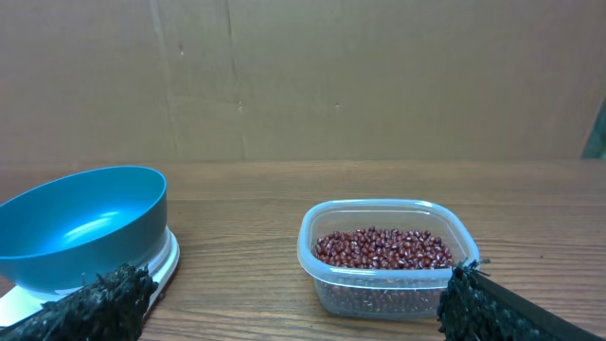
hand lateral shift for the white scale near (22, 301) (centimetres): left: 27.7
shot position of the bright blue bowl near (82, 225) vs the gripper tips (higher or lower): higher
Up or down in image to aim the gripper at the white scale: down
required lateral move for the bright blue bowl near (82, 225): left
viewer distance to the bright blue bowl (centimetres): 37.2
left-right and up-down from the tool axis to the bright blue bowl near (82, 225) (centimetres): left: 26.7; down: 14.6
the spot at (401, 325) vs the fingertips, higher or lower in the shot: lower
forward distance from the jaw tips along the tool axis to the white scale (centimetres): 14.7
